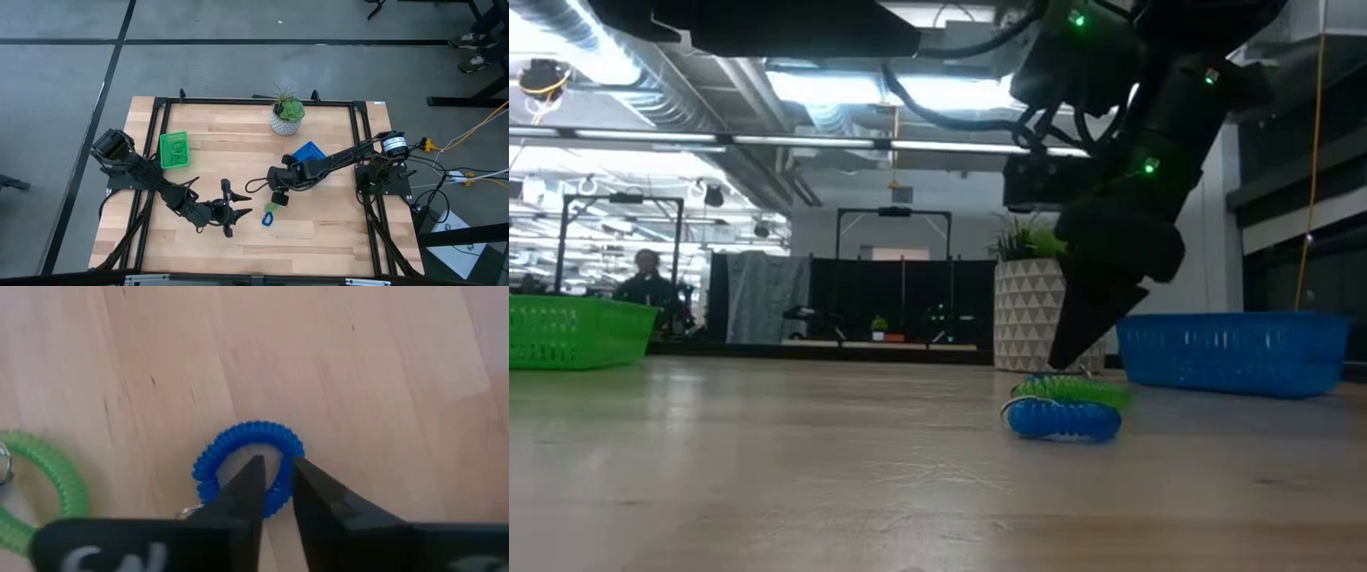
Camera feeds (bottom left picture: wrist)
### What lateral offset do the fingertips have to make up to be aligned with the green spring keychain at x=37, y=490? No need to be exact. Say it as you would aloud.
Left: eleven centimetres

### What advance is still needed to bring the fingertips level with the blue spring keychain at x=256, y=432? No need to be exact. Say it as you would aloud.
One centimetre

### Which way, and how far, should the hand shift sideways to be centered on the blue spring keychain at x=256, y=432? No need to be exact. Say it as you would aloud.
Left: one centimetre

